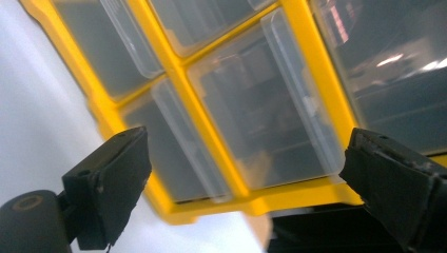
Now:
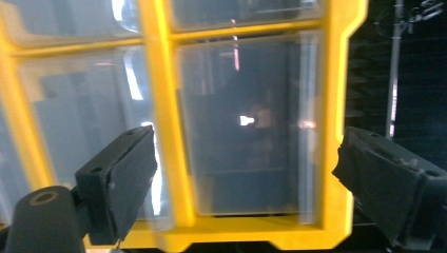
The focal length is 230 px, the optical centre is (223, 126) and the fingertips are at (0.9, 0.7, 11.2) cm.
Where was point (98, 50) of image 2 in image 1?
[244, 31]
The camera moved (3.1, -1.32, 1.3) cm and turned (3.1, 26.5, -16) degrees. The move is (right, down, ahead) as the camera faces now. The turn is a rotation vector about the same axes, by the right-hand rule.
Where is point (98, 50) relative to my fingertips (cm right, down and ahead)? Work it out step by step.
In image 1: (244, 31)
Lens distortion: small
With the camera's turn undone = (244, 31) rotated by (-3.1, -26.5, 16) degrees = (161, 36)
Disparity in x = 161 − 98 = 63 px
Pixels from centre = 161 − 223 = -62 px
Depth = (focal length × move right − pixels from centre × move ahead) / disparity = (230 × 3.1 − (-62) × 1.3) / 63 = (713 − (-80.6)) / 63 = 793.6 / 63 = 12.6 cm
Right of the camera = (x − centre x) × depth / focal length = (98 − 223) × 12.6 / 230 = -6.8 cm
Down from the camera = (y − centre y) × depth / focal length = (50 − 126) × 12.6 / 230 = -4.2 cm
From the fingertips = (right, down, depth) − fingertips = (-6.8, -4.2, 12.6) − (0.9, 0.7, 11.2) = (-7.7, -4.9, 1.4) cm
Between the fingers? no
